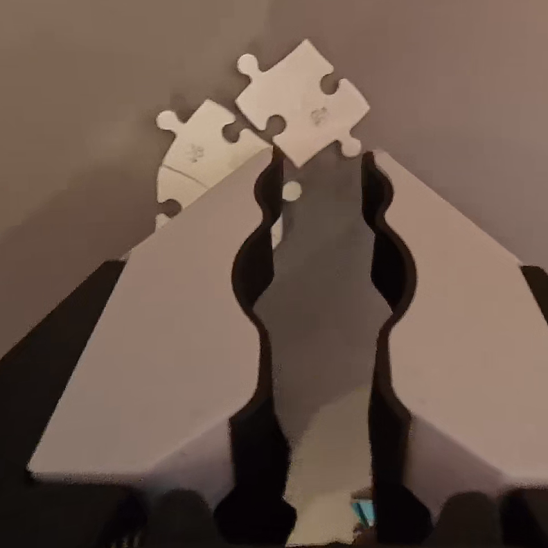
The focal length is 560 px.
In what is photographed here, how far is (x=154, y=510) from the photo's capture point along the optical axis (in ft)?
0.209

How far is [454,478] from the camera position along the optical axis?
0.069m

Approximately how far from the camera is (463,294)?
0.087 meters

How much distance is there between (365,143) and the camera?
156 mm

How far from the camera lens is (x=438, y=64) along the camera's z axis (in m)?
0.148
